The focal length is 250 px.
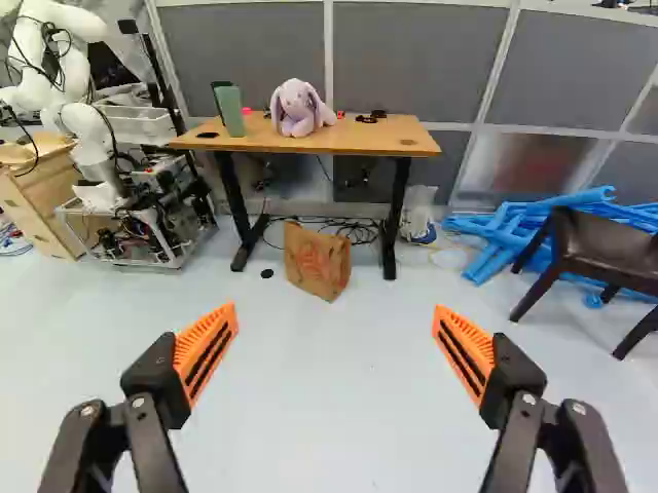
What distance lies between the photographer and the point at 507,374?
111 millimetres

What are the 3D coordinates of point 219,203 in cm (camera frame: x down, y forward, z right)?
(-39.9, 183.9, -89.6)

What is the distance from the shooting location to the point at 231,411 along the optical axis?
87.0cm

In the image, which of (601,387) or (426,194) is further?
(426,194)

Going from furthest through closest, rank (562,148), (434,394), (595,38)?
(562,148)
(595,38)
(434,394)

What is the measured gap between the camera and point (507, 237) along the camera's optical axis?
1.393 metres

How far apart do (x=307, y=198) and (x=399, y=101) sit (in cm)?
83.3

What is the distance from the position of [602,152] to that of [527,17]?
966 millimetres

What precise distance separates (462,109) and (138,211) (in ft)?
5.688

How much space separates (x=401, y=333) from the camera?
1123 mm

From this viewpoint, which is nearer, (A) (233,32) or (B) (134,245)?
(A) (233,32)

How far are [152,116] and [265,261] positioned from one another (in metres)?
0.965

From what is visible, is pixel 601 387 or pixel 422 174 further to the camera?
pixel 422 174

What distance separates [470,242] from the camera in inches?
65.23

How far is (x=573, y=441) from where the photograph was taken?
3.59 inches

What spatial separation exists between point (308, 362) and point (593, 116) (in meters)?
2.023

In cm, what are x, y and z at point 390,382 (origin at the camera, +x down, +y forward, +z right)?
(49.1, 95.7, 20.0)

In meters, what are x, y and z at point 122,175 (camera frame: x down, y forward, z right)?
(-0.394, 1.162, -1.037)

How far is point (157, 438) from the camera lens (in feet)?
0.288

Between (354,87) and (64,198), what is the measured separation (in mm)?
1694

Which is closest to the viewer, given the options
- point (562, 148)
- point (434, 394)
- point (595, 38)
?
point (434, 394)

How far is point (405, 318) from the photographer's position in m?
1.183

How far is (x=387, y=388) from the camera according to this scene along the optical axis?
93.9cm
